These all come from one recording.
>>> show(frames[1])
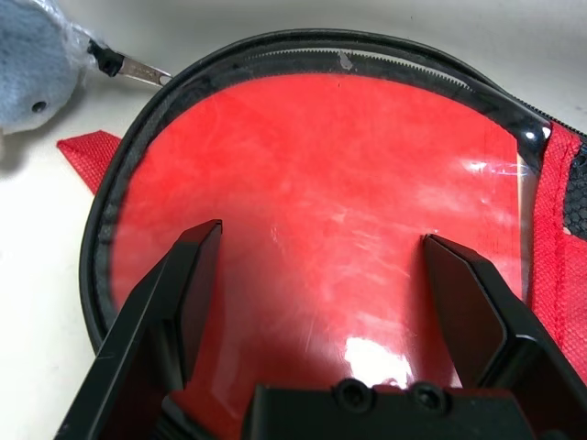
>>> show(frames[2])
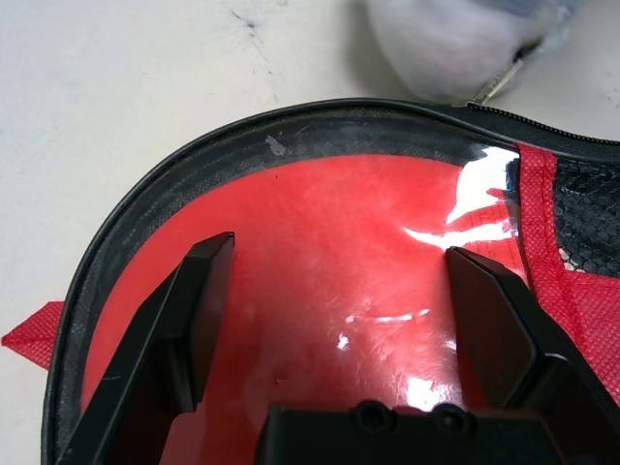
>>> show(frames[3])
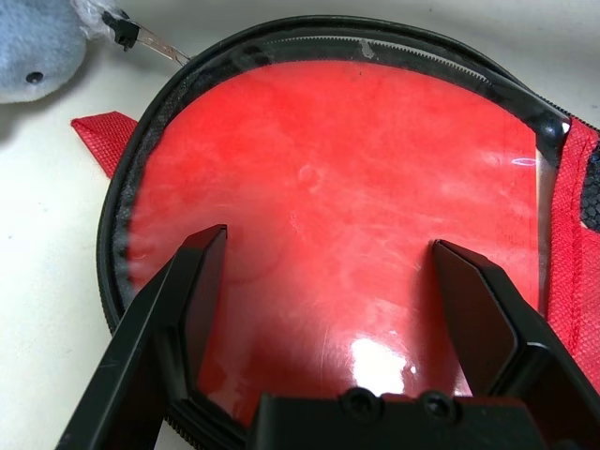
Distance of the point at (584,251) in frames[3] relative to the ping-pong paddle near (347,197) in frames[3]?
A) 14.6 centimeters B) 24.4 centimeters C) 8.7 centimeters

C

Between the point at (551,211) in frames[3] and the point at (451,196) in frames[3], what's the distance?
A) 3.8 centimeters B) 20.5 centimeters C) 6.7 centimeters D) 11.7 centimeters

A

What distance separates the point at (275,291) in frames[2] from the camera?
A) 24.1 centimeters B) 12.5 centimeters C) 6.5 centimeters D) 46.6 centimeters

B

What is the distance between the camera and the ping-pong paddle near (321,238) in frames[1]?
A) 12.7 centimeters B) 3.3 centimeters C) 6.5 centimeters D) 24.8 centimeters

A

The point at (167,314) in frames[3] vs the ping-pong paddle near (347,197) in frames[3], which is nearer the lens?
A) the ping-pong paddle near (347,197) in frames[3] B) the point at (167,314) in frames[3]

B

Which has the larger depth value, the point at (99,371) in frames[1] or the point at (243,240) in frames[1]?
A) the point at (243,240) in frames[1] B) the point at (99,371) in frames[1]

A

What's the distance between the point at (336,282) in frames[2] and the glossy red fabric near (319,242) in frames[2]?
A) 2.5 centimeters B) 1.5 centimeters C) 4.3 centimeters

B

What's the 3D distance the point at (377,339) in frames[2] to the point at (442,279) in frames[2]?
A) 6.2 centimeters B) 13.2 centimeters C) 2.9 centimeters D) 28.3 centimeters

C

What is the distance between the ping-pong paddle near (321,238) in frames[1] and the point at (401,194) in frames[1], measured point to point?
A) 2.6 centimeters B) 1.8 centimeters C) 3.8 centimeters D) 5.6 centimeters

C

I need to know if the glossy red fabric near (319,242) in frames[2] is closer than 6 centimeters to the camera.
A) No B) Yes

A

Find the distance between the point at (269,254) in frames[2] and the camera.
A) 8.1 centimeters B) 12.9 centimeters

B

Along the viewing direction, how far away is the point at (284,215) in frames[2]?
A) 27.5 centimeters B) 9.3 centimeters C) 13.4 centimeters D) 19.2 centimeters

C

